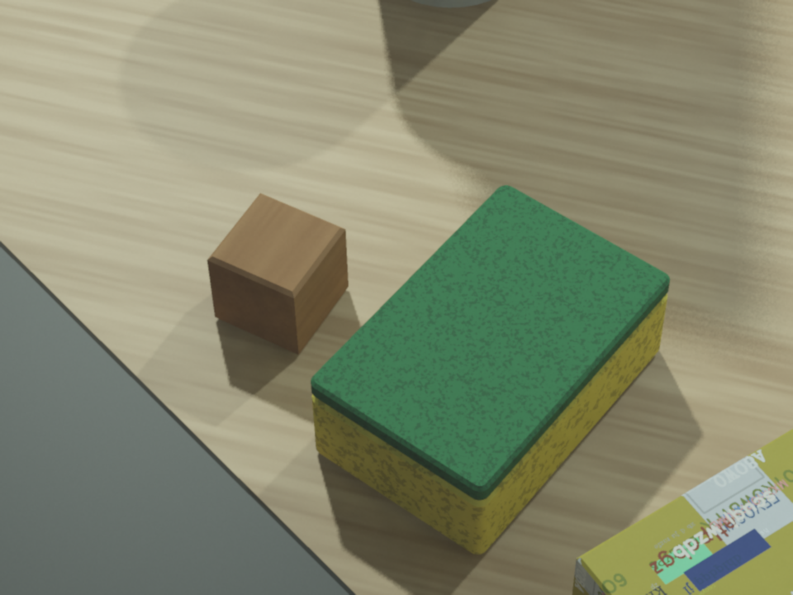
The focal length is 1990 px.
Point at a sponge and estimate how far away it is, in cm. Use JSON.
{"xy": [489, 366], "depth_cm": 51.4}
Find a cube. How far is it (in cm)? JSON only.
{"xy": [278, 273], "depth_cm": 54.0}
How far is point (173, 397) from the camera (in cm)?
54.9
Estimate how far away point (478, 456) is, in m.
0.497
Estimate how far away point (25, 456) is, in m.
0.523
